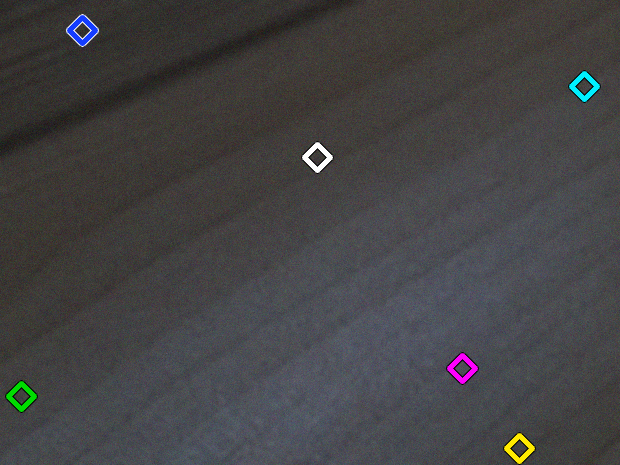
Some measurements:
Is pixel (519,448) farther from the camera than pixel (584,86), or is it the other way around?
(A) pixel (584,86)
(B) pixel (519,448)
(A)
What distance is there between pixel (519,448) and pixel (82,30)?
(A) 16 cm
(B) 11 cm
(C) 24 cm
(B)
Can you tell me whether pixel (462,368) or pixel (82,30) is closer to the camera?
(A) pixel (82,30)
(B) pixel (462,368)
(B)
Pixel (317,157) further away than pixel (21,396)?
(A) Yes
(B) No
(A)
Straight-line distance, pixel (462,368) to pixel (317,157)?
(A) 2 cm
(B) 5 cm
(B)
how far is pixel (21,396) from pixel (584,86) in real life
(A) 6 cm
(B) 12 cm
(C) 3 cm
(B)
